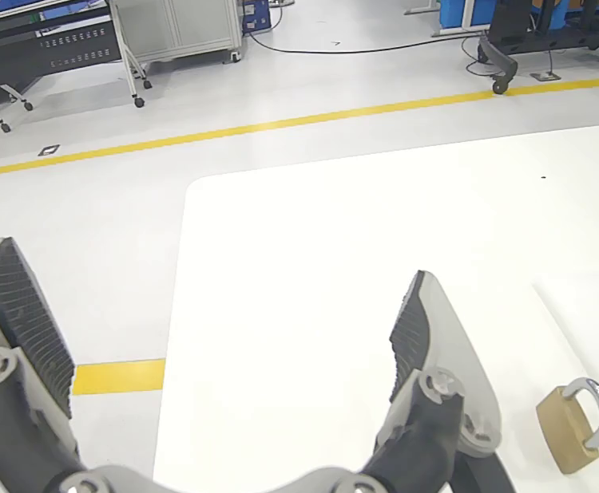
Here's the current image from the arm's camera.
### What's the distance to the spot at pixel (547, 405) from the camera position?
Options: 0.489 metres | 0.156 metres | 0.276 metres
0.276 metres

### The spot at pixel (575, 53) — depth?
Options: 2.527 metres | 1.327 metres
2.527 metres

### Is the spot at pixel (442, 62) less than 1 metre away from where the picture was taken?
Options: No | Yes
No

